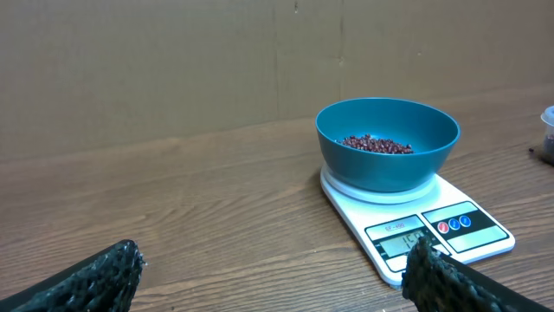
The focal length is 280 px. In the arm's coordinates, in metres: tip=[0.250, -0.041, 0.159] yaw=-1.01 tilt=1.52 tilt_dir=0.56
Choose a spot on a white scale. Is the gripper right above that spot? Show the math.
White scale: pixel (433, 227)
Where the gripper would land: below the image
Gap right in the image ≈ 0.161 m
Gap up in the image ≈ 0.161 m
Image right, in the arm's axes = (cos(yaw), sin(yaw)) = (cos(-1.01), sin(-1.01)) = (0.532, -0.847)
Image up, in the arm's axes = (-sin(yaw), cos(yaw)) = (0.847, 0.532)
Move = gap right × image right + gap up × image up = 0.161 × (0.532, -0.847) + 0.161 × (0.847, 0.532) = (0.222, -0.051) m
Target = tip + move = (0.250, -0.041) + (0.222, -0.051) = (0.472, -0.092) m
Length of the move = √(0.222² + (-0.051)²) = 0.228 m
Lined up (within 0.02 m)? 0.228 ≥ 0.02, so no
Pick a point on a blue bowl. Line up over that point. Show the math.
Blue bowl: pixel (387, 138)
Where the gripper would land: below the image
Gap right in the image ≈ 0.158 m
Gap up in the image ≈ 0.313 m
Image right, in the arm's axes = (cos(yaw), sin(yaw)) = (cos(-1.01), sin(-1.01)) = (0.532, -0.847)
Image up, in the arm's axes = (-sin(yaw), cos(yaw)) = (0.847, 0.532)
Move = gap right × image right + gap up × image up = 0.158 × (0.532, -0.847) + 0.313 × (0.847, 0.532) = (0.349, 0.033) m
Target = tip + move = (0.250, -0.041) + (0.349, 0.033) = (0.599, -0.008) m
Length of the move = √(0.349² + 0.033²) = 0.351 m
Lined up before moving (within 0.02 m)? 0.351 ≥ 0.02, so no
